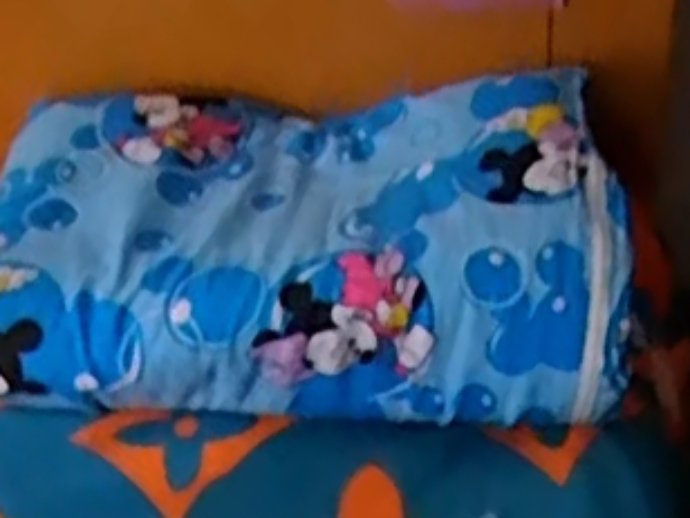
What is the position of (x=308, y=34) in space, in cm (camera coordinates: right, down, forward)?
(-4.0, -24.5, 136.8)

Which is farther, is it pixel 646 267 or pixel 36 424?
pixel 646 267

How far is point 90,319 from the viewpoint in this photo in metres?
1.009

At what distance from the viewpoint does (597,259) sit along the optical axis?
39.17 inches

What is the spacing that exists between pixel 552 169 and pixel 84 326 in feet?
1.359

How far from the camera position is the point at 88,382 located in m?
1.017

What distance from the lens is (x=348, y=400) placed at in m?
1.049

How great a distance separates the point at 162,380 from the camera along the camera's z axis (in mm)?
1020

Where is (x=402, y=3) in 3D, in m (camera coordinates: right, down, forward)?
(0.057, -0.257, 1.257)

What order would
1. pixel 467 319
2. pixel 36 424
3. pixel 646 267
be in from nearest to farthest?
pixel 467 319
pixel 36 424
pixel 646 267

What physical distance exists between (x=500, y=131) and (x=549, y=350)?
0.746 feet

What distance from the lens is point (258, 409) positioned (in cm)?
106.4

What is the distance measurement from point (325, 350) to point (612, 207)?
267mm

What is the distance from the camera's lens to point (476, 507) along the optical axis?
1038 millimetres

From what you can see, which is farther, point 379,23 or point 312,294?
point 379,23

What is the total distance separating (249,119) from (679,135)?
1.768 feet

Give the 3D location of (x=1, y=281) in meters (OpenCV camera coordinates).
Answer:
(-0.283, 0.018, 1.046)

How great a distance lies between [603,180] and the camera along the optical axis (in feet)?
3.489

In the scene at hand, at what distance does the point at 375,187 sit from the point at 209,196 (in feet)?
0.500

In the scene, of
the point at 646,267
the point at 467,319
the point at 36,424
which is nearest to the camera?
the point at 467,319

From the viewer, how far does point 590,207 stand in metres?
1.034

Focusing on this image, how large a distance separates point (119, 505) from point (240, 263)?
0.748ft

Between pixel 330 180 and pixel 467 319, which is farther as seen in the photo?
pixel 330 180
